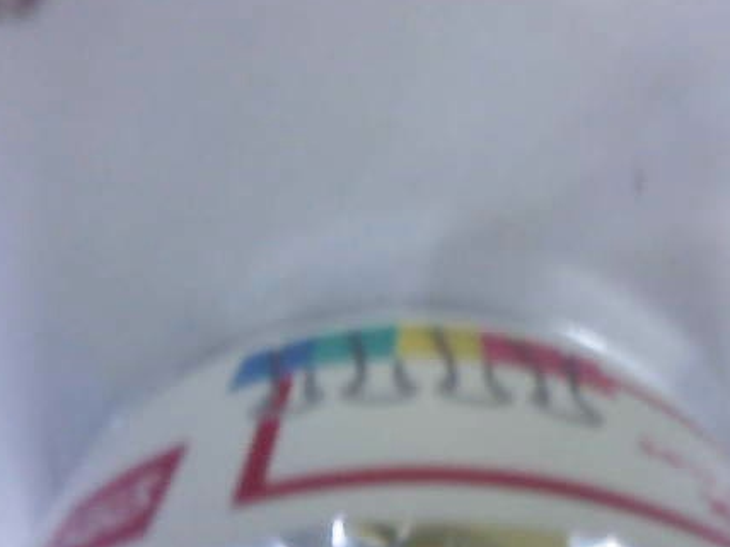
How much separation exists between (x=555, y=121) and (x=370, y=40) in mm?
23

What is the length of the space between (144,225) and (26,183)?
1.4 centimetres

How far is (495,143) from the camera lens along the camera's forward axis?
9.1cm

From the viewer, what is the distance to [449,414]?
9.7 centimetres

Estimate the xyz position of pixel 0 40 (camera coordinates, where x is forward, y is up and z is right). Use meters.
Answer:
(0.089, 0.025, -0.039)

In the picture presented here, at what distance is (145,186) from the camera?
94mm

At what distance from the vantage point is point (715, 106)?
0.09 metres

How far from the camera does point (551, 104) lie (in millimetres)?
89

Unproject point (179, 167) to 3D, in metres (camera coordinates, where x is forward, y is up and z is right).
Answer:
(0.093, 0.012, -0.021)

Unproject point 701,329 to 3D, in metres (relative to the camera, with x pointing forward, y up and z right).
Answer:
(0.098, -0.007, 0.044)

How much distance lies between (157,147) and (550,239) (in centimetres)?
4.7

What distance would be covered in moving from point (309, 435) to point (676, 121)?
5.8 cm

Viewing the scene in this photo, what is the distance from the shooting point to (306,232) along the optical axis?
95mm

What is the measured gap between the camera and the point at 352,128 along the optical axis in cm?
9.0

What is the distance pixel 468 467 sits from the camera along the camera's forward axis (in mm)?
94

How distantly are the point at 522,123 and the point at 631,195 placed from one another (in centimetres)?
1.6

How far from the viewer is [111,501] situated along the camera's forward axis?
102 millimetres
